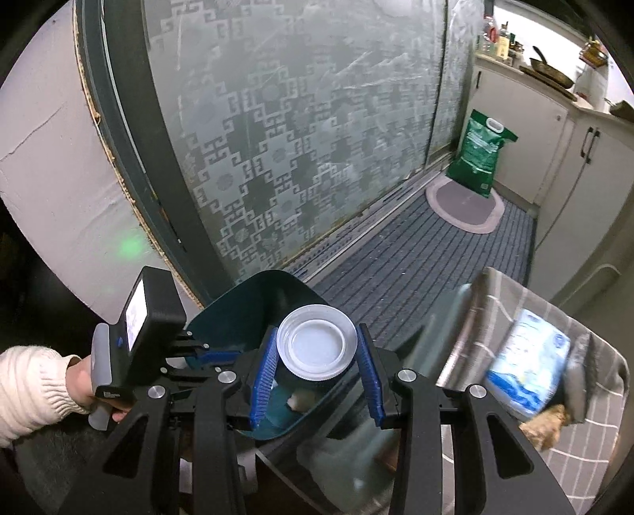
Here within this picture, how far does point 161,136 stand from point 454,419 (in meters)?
0.36

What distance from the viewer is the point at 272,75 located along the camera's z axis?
0.28m

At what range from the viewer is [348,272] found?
2.472 ft

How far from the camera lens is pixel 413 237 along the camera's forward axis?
842 mm

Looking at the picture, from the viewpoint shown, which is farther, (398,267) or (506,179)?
(506,179)

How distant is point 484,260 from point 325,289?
0.62 metres

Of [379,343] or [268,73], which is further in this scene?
[379,343]

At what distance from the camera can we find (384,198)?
789 mm

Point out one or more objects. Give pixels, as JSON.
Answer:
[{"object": "blue-and-white packet", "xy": [526, 369]}, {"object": "brownish scrap", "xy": [545, 426]}, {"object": "patterned glass door", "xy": [309, 130]}]

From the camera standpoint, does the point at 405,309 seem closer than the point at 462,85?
Yes

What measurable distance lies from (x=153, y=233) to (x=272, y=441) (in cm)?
49.7

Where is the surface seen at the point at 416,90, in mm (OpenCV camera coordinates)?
(307, -540, 553)

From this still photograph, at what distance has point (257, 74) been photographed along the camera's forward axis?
26.4 cm

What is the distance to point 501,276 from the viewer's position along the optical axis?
0.523 ft

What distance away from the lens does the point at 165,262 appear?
0.990 feet

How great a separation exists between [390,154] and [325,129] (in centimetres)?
31.6

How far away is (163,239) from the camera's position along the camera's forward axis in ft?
0.98

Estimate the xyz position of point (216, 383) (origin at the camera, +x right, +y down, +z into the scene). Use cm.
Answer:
(-3.6, 4.1, 7.5)
